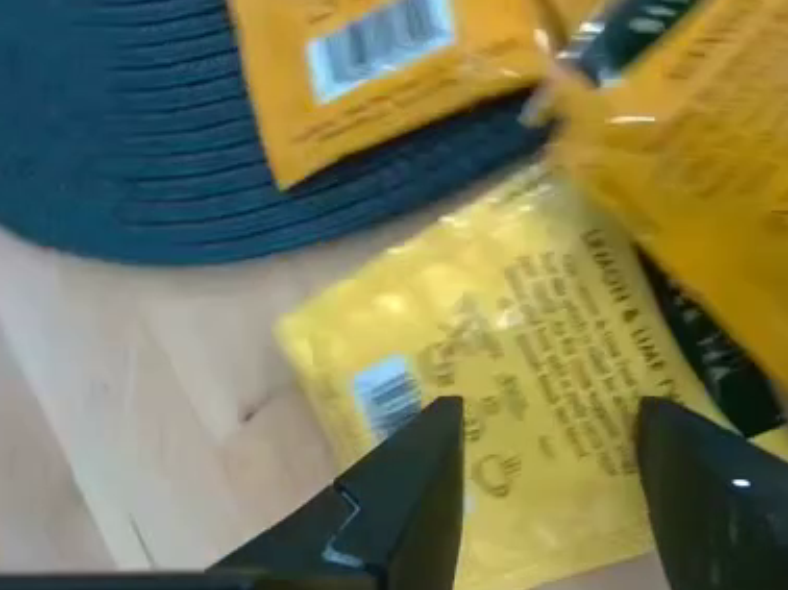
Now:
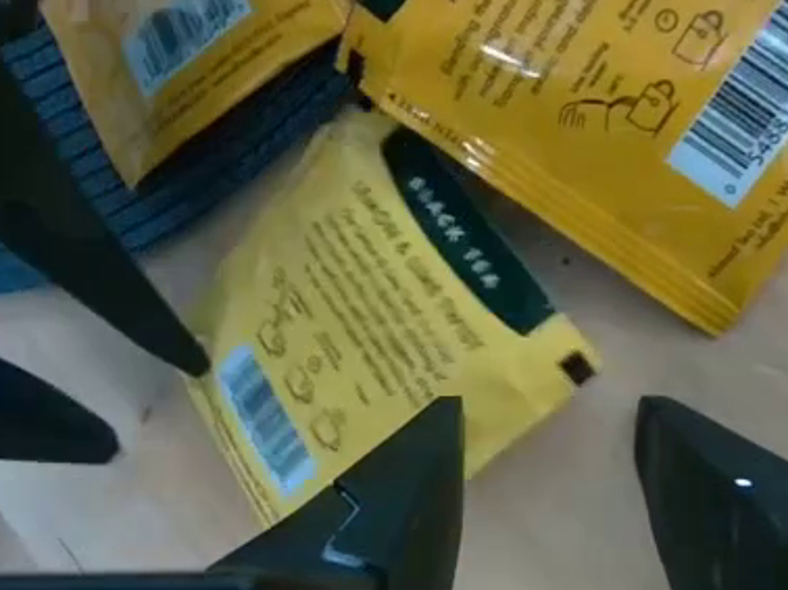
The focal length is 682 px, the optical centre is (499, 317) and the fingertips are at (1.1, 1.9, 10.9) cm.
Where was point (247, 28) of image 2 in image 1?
[442, 57]
